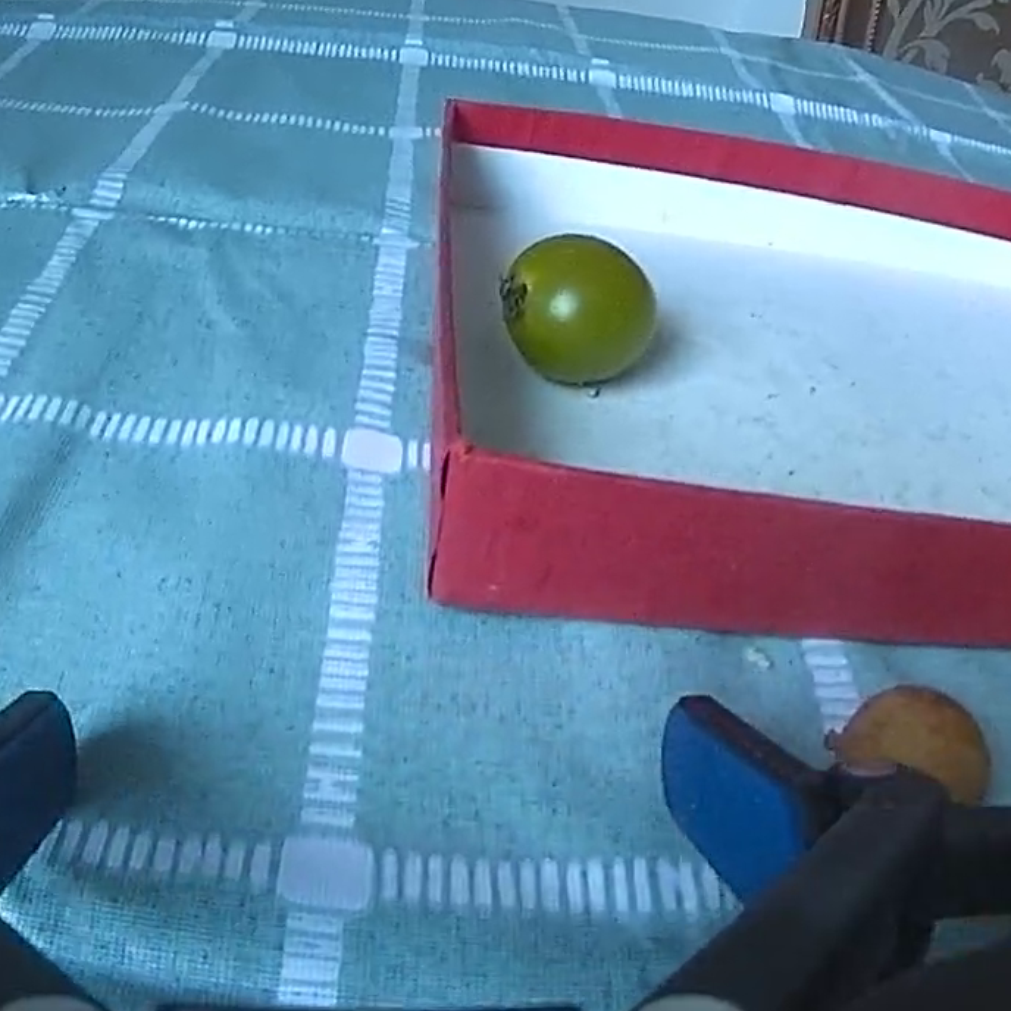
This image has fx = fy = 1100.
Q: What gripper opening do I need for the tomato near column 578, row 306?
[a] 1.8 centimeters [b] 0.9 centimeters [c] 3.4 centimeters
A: c
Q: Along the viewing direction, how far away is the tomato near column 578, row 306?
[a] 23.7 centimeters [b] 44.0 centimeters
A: a
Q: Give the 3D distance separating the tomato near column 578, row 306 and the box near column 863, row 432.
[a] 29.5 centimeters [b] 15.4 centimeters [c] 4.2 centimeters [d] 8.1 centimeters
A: d
